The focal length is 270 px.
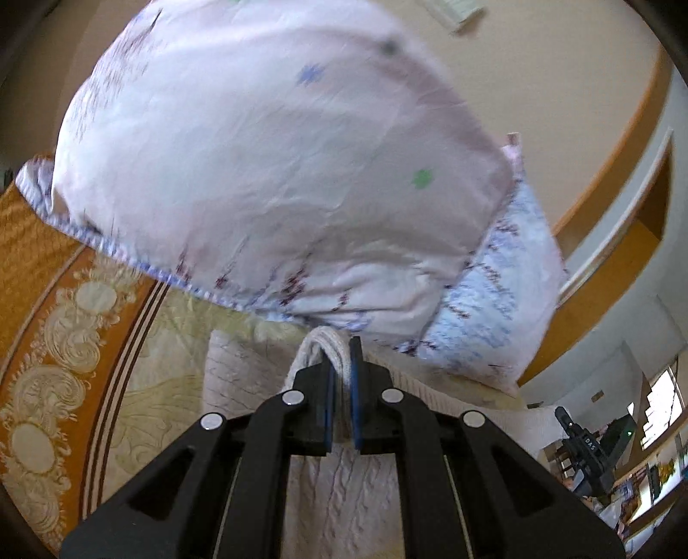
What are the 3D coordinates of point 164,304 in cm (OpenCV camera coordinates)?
(-16.6, 2.2, 20.6)

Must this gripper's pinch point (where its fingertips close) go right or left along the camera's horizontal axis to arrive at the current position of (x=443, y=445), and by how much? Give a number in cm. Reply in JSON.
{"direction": "right", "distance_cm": 3.1}

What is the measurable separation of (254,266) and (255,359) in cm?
8.2

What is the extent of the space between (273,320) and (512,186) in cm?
40.6

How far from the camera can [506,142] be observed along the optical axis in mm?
342

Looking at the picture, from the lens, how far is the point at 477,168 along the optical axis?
263mm

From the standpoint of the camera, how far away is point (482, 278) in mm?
377

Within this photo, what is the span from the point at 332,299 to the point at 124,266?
220mm

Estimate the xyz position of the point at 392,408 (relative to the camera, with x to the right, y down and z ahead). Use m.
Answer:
(0.015, 0.039, 0.073)

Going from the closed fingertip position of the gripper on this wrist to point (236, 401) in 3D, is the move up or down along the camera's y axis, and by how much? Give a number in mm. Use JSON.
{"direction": "down", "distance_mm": 59}

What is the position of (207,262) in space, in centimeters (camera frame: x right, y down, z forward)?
(-11.3, -1.5, 20.1)

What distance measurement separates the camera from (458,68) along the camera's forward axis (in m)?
0.264

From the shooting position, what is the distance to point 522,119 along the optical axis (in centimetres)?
32.0

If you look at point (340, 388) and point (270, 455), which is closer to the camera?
point (270, 455)

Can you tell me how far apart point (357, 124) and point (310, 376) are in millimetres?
174

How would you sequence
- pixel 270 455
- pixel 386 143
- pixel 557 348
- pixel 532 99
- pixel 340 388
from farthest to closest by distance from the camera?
pixel 557 348 → pixel 532 99 → pixel 386 143 → pixel 340 388 → pixel 270 455

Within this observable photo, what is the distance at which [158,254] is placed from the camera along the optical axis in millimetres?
186

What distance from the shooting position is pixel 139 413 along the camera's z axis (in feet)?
0.425

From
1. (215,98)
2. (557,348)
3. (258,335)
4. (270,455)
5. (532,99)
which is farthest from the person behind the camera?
(557,348)

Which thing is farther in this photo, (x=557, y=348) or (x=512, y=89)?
(x=557, y=348)

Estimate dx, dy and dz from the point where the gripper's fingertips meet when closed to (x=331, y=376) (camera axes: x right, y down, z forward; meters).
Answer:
(-0.004, 0.001, -0.036)

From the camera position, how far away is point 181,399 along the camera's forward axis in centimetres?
16.1

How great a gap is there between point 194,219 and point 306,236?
0.302 feet

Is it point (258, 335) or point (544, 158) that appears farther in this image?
point (544, 158)

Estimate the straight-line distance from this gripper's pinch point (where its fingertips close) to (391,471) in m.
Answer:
0.109

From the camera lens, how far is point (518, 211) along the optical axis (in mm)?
376

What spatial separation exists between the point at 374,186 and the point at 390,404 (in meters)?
0.177
